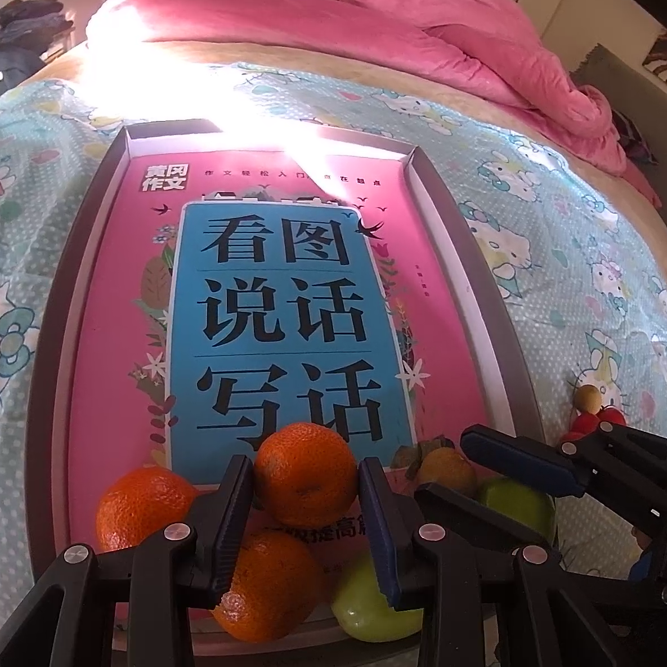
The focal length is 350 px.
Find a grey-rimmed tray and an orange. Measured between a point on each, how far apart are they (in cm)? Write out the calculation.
Grey-rimmed tray: pixel (52, 352), depth ≈ 11.7 cm
Orange: pixel (305, 487), depth ≈ 10.8 cm
Offset across the image ≈ 11.7 cm
Depth offset = 11.7 - 10.8 = 0.9 cm
Distance = √(offset across the image² + depth offset²) = √(11.7² + 0.9²) = 11.7 cm
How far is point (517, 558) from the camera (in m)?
0.063
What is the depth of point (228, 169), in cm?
20.1
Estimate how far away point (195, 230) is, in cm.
17.6
